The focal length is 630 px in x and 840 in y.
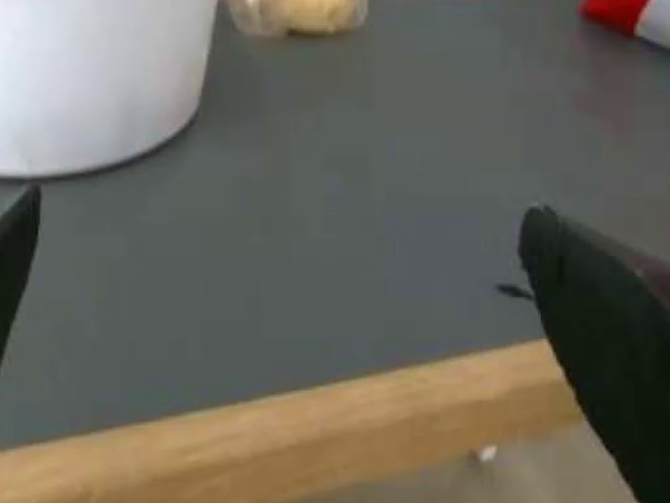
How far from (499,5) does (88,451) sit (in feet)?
1.774

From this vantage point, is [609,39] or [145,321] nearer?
[145,321]

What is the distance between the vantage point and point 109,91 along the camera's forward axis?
0.943 feet

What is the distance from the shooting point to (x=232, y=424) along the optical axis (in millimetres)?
210

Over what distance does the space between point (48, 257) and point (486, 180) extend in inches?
9.12

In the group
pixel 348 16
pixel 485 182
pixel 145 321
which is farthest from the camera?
pixel 348 16

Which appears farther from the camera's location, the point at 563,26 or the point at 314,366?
the point at 563,26

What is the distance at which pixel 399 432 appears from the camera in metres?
0.234

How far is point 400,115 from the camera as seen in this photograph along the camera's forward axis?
1.335ft

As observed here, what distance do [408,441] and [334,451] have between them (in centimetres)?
3.0

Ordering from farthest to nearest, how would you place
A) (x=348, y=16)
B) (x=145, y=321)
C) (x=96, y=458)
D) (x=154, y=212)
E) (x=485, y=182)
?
1. (x=348, y=16)
2. (x=485, y=182)
3. (x=154, y=212)
4. (x=145, y=321)
5. (x=96, y=458)

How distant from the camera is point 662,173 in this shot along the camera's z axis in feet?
1.291

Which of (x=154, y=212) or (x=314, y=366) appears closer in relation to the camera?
(x=314, y=366)

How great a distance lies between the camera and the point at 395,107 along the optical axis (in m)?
0.416

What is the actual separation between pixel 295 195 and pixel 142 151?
3.30 inches

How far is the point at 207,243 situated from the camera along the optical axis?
28.0cm

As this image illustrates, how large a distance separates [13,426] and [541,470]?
1.230 metres

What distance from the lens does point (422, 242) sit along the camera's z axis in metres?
0.307

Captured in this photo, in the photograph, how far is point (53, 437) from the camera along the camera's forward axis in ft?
0.629

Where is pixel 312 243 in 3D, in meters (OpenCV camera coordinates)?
(-0.012, -0.003, 0.293)

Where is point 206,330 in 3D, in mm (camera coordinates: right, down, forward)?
(-50, 23, 239)

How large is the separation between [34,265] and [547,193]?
264 mm

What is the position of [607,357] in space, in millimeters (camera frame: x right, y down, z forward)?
(44, 13, 114)
